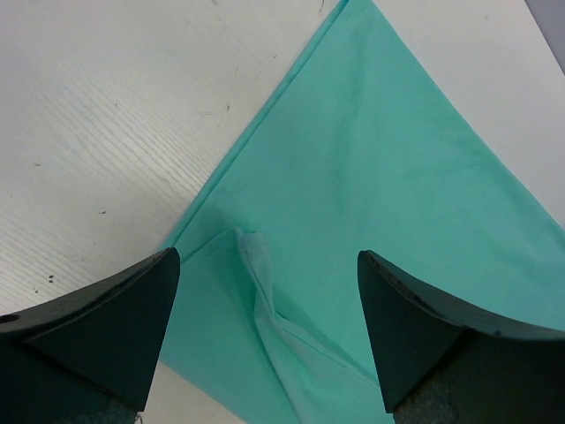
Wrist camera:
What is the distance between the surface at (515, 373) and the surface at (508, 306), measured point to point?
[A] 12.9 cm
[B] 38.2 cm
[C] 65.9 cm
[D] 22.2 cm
[B] 38.2 cm
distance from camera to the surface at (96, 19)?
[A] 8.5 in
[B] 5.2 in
[A] 8.5 in
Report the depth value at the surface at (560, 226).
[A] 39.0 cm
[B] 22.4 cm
[A] 39.0 cm
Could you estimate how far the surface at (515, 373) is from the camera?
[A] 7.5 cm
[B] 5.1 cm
[B] 5.1 cm
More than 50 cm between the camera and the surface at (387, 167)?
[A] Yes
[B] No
[B] No
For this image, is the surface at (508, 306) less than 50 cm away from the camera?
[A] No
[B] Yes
[B] Yes
